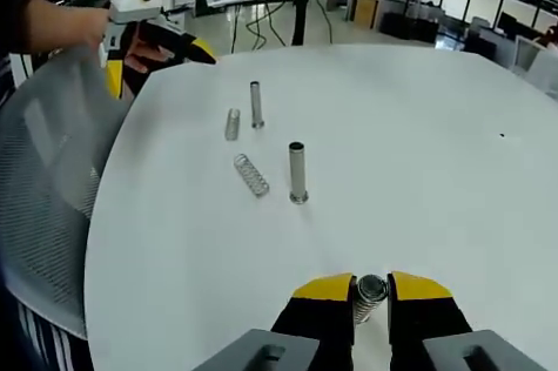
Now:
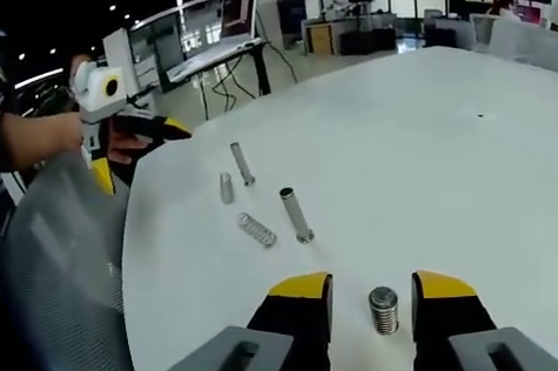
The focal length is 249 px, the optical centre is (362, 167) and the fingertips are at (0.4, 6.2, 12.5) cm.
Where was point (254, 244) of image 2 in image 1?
[245, 190]
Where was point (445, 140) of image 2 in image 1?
[463, 147]
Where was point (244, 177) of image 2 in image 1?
[254, 119]
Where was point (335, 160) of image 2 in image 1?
[351, 129]
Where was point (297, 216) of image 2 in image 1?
[299, 174]
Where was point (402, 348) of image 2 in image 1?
[377, 350]
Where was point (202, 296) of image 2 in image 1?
[176, 229]
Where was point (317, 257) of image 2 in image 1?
[307, 222]
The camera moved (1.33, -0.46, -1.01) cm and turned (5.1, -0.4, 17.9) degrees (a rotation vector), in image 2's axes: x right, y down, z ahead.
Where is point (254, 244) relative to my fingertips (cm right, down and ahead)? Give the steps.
Match in image 1: (245, 190)
Lens distortion: too large to triangulate
Depth ≈ 21.9 cm
Right of the camera ≈ -10.5 cm
Down from the camera ≈ 7.5 cm
Offset = (right, down, depth) - fingertips = (-10.5, 7.5, 21.9) - (0.4, 6.2, 12.5) = (-10.9, 1.3, 9.4) cm
Between the fingers? no
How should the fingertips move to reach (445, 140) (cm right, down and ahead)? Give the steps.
Match in image 1: (463, 147)
Lens distortion: too large to triangulate
Depth ≈ 33.7 cm
Right of the camera ≈ 11.8 cm
Down from the camera ≈ -3.9 cm
Offset = (right, down, depth) - fingertips = (11.8, -3.9, 33.7) - (0.4, 6.2, 12.5) = (11.4, -10.1, 21.2) cm
Between the fingers? no
